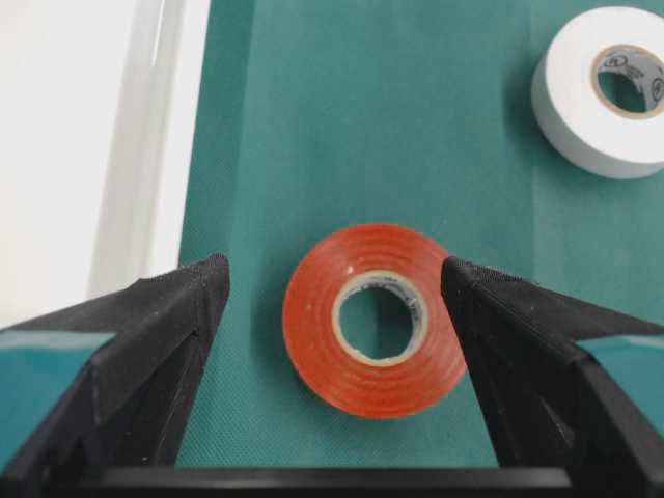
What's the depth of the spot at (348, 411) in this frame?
about 0.240 m
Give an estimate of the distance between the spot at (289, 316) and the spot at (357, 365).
about 0.031 m
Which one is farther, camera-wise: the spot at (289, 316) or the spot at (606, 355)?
the spot at (289, 316)
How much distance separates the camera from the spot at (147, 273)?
about 0.225 m
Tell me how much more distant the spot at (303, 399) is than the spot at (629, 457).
about 0.179 m
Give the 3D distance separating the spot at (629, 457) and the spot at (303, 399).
about 0.188 m
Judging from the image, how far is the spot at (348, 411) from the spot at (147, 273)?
about 0.087 m
